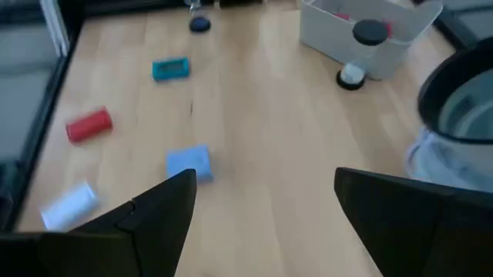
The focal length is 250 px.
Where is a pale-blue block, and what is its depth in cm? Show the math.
Location: (189, 158)
Edges: (166, 169), (209, 162)
Size in pixels = √((209 - 166)² + (169 - 162)²) = 44 px
True size ≈ 5.6 cm
Depth = focal length × true size / size in pixels = 250 × 5.6 / 44 = 31.8 cm
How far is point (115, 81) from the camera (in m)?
0.447
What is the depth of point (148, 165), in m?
0.358
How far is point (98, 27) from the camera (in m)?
0.531
